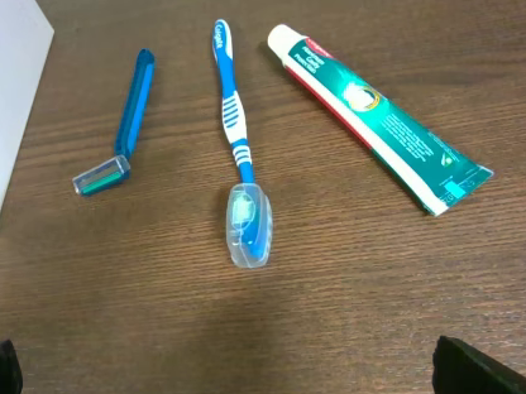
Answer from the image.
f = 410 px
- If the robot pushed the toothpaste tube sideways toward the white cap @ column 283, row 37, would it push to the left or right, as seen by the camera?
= left
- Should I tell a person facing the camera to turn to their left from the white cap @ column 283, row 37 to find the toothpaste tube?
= yes
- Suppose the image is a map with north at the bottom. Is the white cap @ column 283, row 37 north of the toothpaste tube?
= no
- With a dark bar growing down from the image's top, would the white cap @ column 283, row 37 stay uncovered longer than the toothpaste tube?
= no
